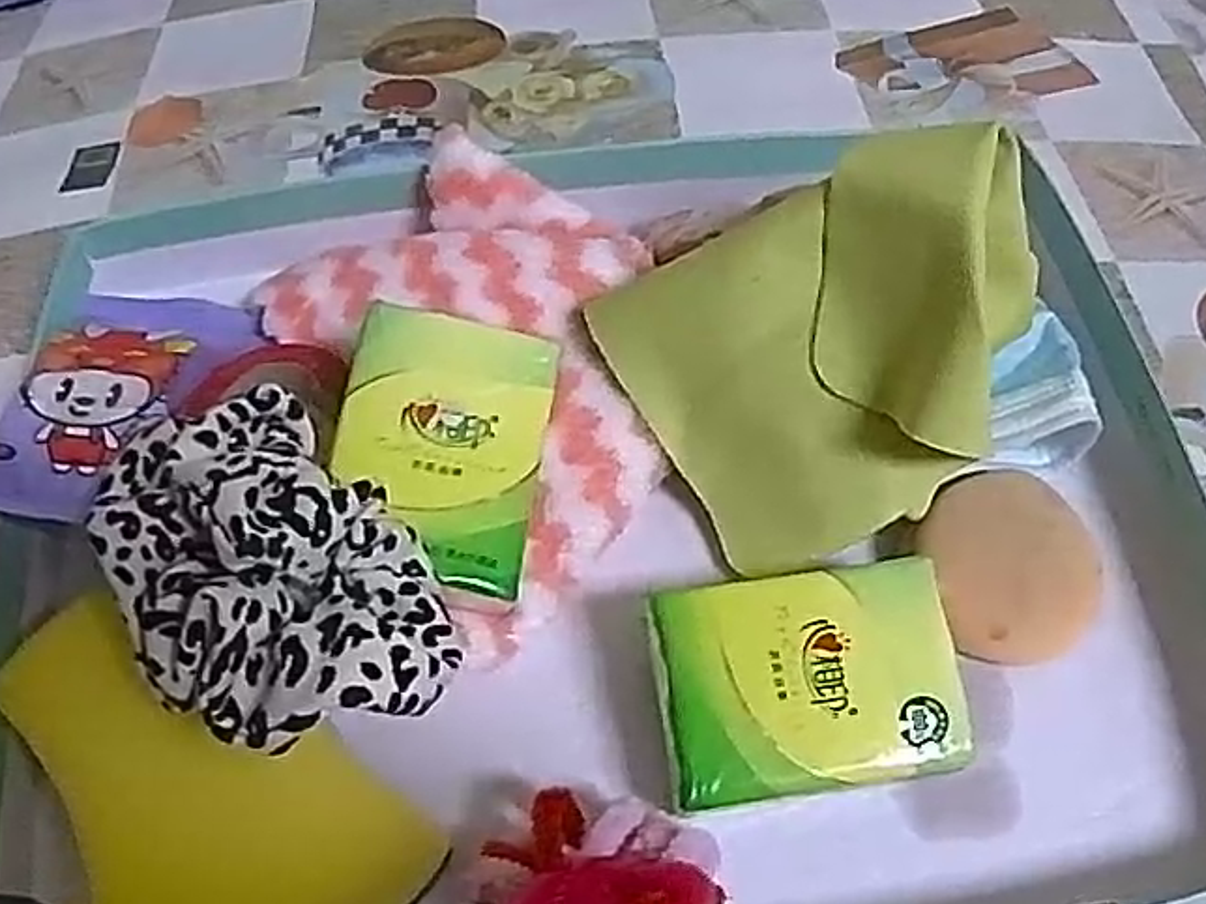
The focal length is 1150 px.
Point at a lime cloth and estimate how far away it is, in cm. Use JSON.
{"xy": [808, 360], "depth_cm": 25.2}
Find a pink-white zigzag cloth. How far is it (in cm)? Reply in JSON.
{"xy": [506, 249], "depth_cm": 29.0}
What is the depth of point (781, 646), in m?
0.233
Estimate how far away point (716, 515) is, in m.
0.273
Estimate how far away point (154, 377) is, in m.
0.266
